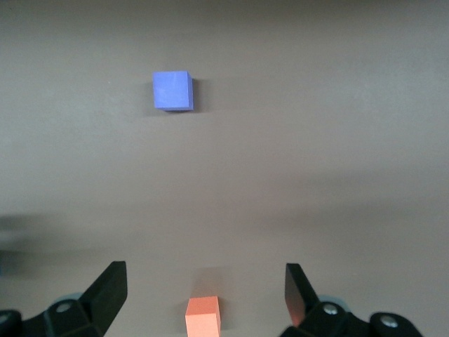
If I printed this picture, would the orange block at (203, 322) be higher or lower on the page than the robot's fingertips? lower
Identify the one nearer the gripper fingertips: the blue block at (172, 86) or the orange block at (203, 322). blue block
